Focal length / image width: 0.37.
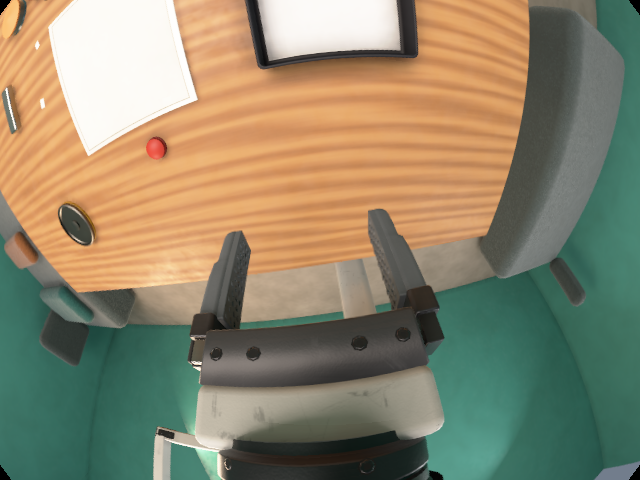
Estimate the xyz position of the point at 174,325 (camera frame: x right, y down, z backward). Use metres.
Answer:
(-1.735, 1.019, -2.313)

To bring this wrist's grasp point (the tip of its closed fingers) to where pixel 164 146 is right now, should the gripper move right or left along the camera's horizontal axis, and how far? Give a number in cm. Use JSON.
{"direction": "left", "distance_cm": 28.9}

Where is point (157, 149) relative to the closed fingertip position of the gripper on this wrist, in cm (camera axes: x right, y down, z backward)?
(-29.9, -16.6, -21.9)

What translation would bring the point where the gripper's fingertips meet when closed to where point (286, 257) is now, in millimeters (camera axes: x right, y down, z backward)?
(-78, 50, -469)

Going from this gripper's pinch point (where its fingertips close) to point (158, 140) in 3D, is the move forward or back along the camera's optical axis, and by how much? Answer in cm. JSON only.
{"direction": "forward", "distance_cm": 21.4}

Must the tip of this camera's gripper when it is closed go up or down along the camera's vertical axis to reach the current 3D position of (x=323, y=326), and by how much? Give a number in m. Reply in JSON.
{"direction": "down", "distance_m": 0.031}

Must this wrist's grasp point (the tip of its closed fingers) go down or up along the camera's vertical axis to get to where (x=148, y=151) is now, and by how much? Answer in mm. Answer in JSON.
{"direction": "up", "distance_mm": 166}

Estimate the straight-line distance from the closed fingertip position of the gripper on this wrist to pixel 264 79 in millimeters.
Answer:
326

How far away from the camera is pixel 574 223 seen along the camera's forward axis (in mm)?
1130

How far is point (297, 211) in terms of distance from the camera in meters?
0.505

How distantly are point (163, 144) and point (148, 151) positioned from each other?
35 mm

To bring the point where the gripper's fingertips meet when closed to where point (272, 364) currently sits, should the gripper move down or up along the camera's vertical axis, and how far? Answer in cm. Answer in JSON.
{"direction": "down", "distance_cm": 4.1}

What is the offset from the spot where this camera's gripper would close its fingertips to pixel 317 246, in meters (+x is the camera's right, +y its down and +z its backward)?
(0.002, 0.021, -0.452)

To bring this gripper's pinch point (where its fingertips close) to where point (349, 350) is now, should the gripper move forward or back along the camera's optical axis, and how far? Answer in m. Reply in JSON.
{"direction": "back", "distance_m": 0.069}

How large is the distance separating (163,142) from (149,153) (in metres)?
0.036

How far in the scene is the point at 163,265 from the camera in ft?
1.912

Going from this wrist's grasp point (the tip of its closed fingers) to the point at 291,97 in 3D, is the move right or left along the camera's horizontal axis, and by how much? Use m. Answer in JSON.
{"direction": "left", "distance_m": 0.040}

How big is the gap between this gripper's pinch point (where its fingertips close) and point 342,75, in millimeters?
330

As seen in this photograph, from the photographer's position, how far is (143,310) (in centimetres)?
209.5

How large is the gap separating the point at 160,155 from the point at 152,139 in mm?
37
